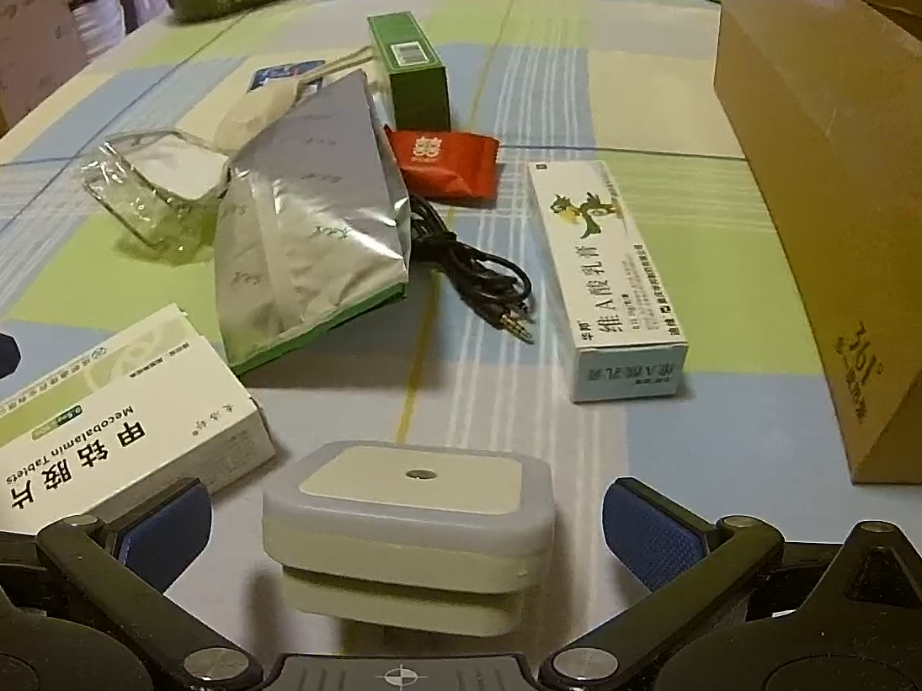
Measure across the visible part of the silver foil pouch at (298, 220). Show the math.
Real size ≈ 8.2 cm
Opposite edges: (214, 251), (402, 183)
Apparent size = √((402 − 214)² + (251 − 183)²) = 200 px
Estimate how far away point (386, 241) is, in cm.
21.3
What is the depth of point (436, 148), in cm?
31.5
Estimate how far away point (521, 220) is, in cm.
29.8
